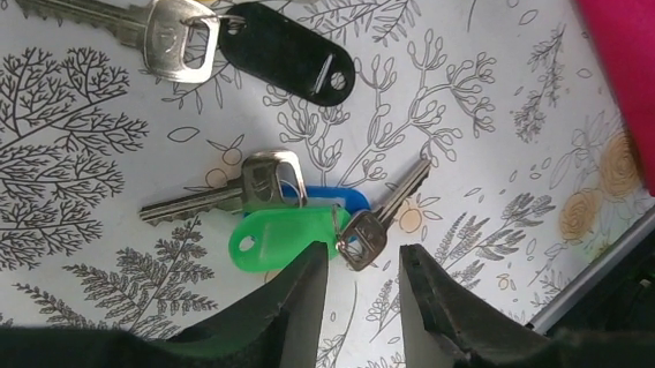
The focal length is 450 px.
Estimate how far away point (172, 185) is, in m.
0.14
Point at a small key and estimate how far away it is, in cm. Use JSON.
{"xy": [367, 226], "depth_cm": 17.3}
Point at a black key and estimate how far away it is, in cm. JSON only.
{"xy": [270, 47], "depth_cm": 14.4}
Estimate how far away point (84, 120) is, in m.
0.13
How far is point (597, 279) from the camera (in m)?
0.26
